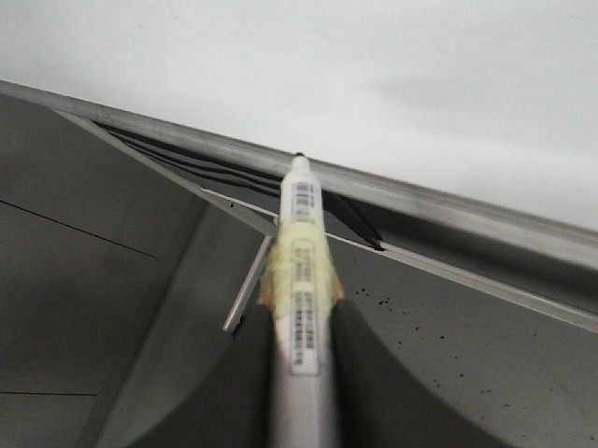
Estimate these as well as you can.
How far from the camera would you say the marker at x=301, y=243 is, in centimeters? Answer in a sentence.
From the lens, the marker at x=301, y=243 is about 12.3 cm away.
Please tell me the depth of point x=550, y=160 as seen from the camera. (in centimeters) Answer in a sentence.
Point x=550, y=160 lies at roughly 19.8 cm from the camera.
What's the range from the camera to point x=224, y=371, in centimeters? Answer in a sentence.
Point x=224, y=371 lies at roughly 8.3 cm from the camera.
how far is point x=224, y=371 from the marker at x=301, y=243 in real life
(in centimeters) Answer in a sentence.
distance from the marker at x=301, y=243 to point x=224, y=371 is roughly 4.7 cm
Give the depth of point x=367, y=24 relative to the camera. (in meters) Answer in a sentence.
From where the picture was taken, point x=367, y=24 is about 0.212 m away.
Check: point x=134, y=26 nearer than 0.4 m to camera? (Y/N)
Y
